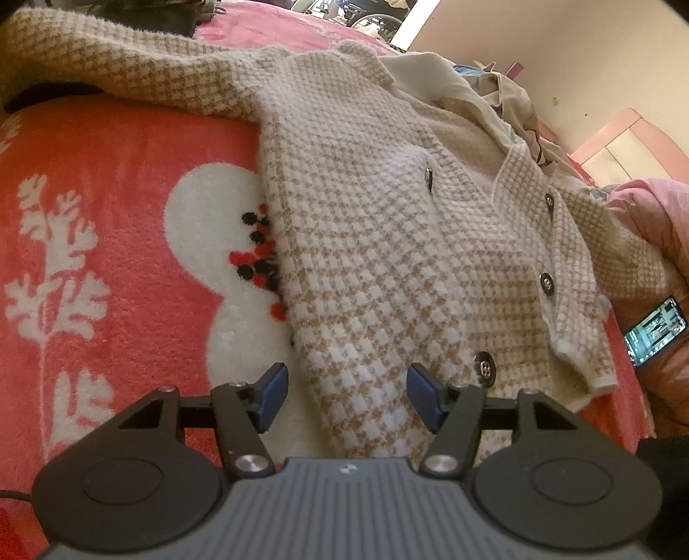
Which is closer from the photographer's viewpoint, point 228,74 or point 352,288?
point 352,288

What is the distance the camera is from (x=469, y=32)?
1.348 metres

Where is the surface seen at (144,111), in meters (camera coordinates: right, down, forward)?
(-0.184, -0.166, 0.211)

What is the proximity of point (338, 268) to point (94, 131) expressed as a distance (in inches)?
9.33

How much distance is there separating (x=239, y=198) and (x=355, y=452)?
179 millimetres

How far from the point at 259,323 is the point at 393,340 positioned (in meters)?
0.078

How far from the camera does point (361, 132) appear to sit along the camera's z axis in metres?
0.299

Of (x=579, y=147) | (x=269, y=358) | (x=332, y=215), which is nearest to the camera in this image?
(x=269, y=358)

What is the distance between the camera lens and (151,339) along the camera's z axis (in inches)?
5.47

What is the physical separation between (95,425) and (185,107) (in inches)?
10.49

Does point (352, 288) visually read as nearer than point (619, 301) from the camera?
Yes

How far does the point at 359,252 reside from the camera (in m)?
0.210

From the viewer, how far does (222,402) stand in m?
0.085

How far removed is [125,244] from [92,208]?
0.042m

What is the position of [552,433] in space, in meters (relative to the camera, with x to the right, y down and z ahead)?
(0.050, 0.034, 0.060)

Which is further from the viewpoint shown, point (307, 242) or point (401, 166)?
point (401, 166)

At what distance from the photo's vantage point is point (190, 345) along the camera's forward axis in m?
0.148

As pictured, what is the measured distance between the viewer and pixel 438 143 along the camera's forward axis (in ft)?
1.171

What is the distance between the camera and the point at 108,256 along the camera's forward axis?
0.479ft

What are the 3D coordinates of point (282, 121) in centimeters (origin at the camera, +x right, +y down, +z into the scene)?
(-5.4, -14.4, 23.6)

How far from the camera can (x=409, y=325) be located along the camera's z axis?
19.0cm

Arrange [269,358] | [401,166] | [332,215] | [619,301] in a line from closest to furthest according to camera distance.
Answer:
[269,358] < [332,215] < [401,166] < [619,301]

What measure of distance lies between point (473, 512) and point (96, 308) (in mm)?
179
